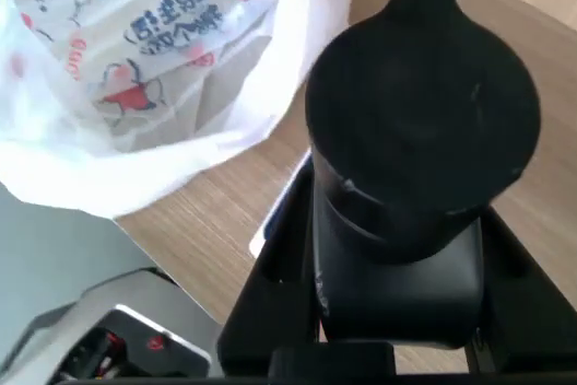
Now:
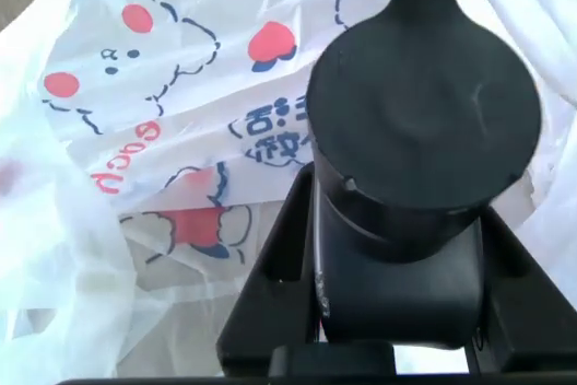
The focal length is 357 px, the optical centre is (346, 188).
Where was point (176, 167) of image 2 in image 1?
[106, 67]
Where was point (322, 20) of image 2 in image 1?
out of view
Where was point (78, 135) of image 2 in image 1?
[44, 52]
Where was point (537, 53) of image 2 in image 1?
out of view
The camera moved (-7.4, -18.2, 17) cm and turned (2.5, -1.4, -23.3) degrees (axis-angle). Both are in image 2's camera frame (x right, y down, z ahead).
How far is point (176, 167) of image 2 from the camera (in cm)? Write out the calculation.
Match in image 1: (106, 67)
Lens distortion: small
With the camera's turn undone = (106, 67) rotated by (-2.5, 1.4, 23.3) degrees = (184, 5)
Parallax in y = 5 - 167 = -162 px
Pixels from centre = 5 - 188 = -183 px
Depth = (focal length * move down - pixels from centre * move ahead) / parallax = (357 * (-18.2) - (-183) * 17) / (-162) = (-6497.4 - (-3111)) / (-162) = -3386.4 / (-162) = 20.9 cm
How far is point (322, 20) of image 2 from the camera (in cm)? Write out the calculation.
Match in image 1: out of view, so can't triangulate
Depth by eye ~ 17.9 cm
